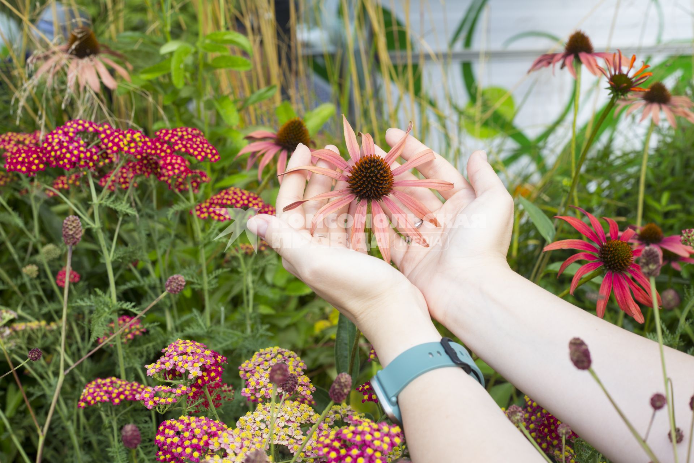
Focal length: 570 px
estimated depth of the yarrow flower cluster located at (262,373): 0.41 m
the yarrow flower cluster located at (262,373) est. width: 0.05 m
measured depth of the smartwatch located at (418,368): 0.35 m
